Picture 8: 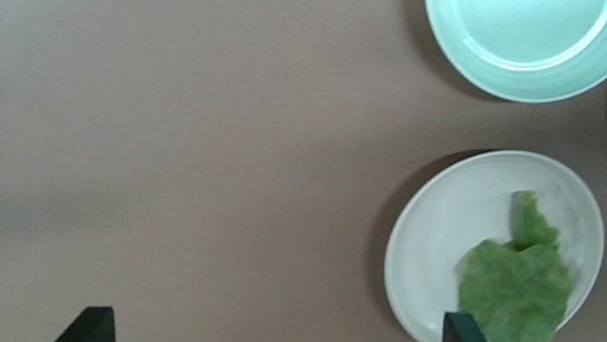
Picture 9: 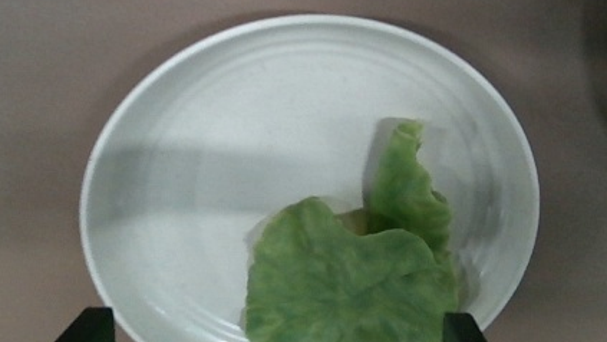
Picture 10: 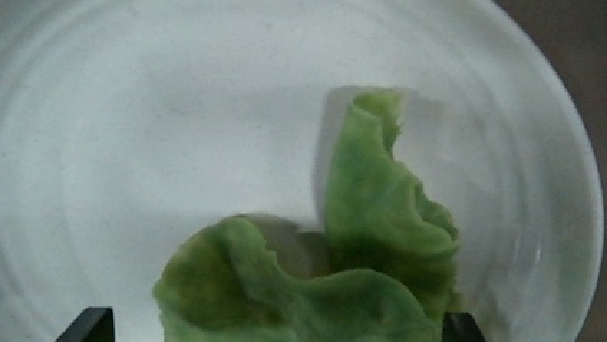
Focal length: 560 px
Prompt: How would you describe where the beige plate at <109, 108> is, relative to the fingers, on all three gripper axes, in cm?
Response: Left: 4.6 centimeters, then up: 6.8 centimeters, then back: 0.7 centimeters.

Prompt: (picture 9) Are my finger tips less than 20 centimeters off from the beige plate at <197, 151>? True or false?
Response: True.

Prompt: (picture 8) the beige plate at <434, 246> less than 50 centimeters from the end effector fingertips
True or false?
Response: True.

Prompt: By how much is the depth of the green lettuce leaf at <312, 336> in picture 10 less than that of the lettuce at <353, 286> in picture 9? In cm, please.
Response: 9.3 centimeters.

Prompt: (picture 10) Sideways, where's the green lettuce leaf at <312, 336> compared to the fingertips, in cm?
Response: Right: 1.0 centimeters.

